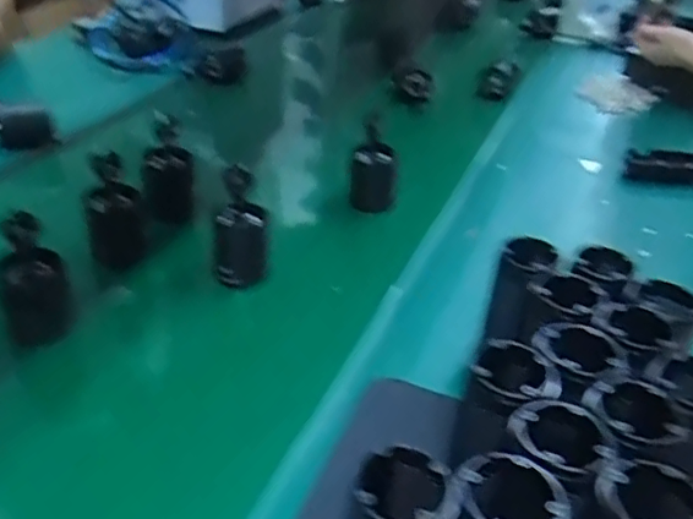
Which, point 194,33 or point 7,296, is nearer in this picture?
point 7,296

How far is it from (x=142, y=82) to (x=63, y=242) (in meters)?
0.45

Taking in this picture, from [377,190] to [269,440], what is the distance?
0.31 meters

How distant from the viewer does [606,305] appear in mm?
492

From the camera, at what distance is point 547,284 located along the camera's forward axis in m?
0.51

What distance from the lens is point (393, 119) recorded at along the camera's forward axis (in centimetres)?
117.8

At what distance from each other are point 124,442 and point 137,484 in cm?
4.8

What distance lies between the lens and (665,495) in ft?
1.15

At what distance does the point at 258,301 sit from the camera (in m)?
0.72

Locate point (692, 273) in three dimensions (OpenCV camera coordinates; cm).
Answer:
(39.7, 1.6, 78.2)

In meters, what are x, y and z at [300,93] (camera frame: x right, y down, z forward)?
(-0.136, -0.491, 2.018)

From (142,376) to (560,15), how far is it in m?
1.31

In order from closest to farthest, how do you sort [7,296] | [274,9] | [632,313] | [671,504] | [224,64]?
1. [671,504]
2. [632,313]
3. [7,296]
4. [224,64]
5. [274,9]

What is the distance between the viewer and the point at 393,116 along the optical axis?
1177mm

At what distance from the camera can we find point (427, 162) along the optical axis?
3.778ft

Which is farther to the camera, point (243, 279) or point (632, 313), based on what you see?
point (243, 279)

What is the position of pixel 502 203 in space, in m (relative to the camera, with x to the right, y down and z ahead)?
(0.195, -0.070, 0.852)

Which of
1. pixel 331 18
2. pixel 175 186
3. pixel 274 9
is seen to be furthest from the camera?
pixel 331 18

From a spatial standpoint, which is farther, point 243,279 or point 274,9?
point 274,9

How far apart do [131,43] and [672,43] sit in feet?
3.24

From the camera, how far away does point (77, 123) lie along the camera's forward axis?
1305mm

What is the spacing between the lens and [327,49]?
1.86 meters

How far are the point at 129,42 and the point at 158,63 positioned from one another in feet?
0.36
